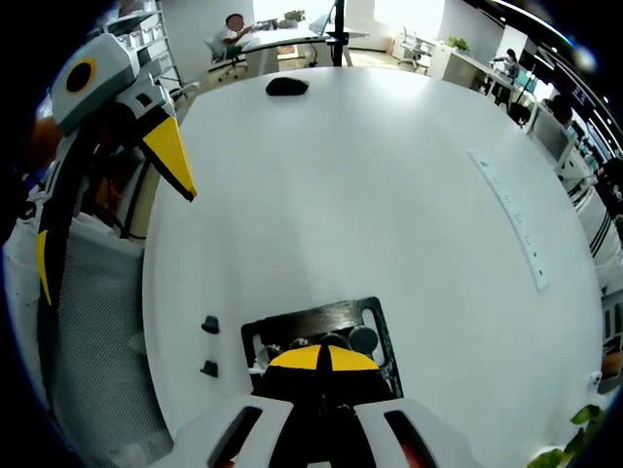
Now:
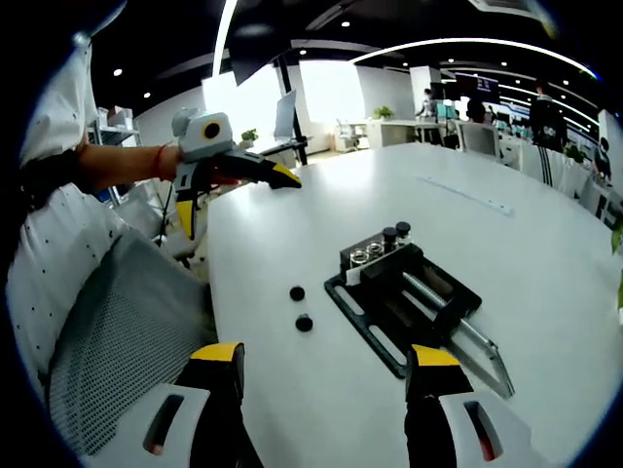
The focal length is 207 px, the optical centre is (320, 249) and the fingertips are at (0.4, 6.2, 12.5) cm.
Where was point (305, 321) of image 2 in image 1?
[213, 367]
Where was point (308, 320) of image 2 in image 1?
[215, 366]
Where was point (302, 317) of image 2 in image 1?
[212, 361]
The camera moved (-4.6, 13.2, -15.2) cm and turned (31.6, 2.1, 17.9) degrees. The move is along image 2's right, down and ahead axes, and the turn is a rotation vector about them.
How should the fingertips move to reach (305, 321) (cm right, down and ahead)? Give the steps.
In image 1: (213, 367)
Lens distortion: too large to triangulate
Estimated depth ≈ 21.0 cm
Right of the camera ≈ -1.5 cm
Down from the camera ≈ 7.6 cm
From the fingertips = (right, down, depth) − fingertips = (-1.5, 7.6, 21.0) − (0.4, 6.2, 12.5) = (-1.9, 1.4, 8.5) cm
Is that point where the fingertips would close? no
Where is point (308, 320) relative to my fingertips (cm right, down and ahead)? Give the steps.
In image 1: (215, 366)
Lens distortion: too large to triangulate
Estimated depth ≈ 21.1 cm
Right of the camera ≈ -1.3 cm
Down from the camera ≈ 7.5 cm
From the fingertips = (right, down, depth) − fingertips = (-1.3, 7.5, 21.1) − (0.4, 6.2, 12.5) = (-1.7, 1.3, 8.6) cm
Is that point where the fingertips would close? no
